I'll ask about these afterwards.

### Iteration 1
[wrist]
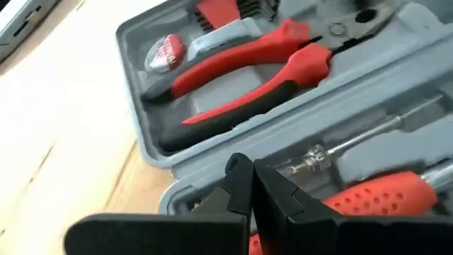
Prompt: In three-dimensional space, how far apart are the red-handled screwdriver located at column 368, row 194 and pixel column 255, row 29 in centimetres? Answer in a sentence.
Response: The distance from the red-handled screwdriver located at column 368, row 194 to pixel column 255, row 29 is 11.5 centimeters.

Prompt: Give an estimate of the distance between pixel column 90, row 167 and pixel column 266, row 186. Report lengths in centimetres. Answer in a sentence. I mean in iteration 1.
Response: The Euclidean distance from pixel column 90, row 167 to pixel column 266, row 186 measures 12.7 centimeters.

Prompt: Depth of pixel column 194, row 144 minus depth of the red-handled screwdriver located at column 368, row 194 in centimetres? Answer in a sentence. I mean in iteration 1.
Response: The difference in camera distance, pixel column 194, row 144 minus the red-handled screwdriver located at column 368, row 194, is 2.6 centimeters.


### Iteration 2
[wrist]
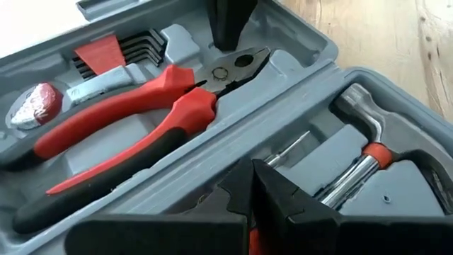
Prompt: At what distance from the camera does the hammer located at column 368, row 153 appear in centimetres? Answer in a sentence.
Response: From the viewpoint of this photo, the hammer located at column 368, row 153 is 11.4 centimeters away.

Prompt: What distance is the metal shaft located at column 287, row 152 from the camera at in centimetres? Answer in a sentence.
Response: From the look of it, the metal shaft located at column 287, row 152 is 12.0 centimeters from the camera.


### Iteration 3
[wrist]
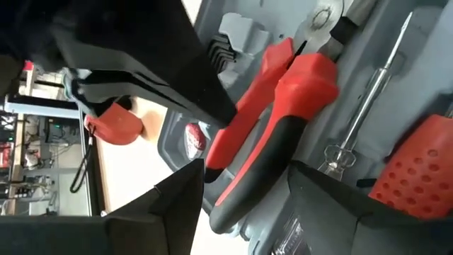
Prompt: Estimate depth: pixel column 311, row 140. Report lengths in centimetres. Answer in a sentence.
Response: The camera is separated from pixel column 311, row 140 by 10.1 centimeters.

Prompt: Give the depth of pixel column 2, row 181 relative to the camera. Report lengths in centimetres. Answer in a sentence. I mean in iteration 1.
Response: Pixel column 2, row 181 appears at a camera distance of 15.9 centimeters.

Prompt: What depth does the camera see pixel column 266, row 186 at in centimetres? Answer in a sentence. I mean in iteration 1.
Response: Looking through the camera, pixel column 266, row 186 is about 7.6 centimeters away.

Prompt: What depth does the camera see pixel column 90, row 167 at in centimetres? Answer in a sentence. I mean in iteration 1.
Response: Pixel column 90, row 167 has a depth from the camera of 14.9 centimeters.

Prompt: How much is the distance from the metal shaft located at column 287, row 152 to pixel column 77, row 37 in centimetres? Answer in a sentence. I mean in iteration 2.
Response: The straight-line distance between the metal shaft located at column 287, row 152 and pixel column 77, row 37 is 14.9 centimeters.

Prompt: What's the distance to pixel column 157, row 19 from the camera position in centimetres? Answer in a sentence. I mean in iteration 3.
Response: The z-distance from the camera to pixel column 157, row 19 is 9.3 centimeters.

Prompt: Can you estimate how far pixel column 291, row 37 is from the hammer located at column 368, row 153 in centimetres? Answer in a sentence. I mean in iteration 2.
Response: The hammer located at column 368, row 153 and pixel column 291, row 37 are 8.9 centimeters apart.

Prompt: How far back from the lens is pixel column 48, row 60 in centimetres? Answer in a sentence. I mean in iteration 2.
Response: The distance from the camera to pixel column 48, row 60 is 14.1 centimeters.

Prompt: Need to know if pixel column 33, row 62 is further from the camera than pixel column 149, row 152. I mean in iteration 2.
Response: yes

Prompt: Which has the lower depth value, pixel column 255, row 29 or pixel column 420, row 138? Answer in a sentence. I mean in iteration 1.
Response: Between pixel column 420, row 138 and pixel column 255, row 29, the nearer to the camera turns out to be pixel column 420, row 138.

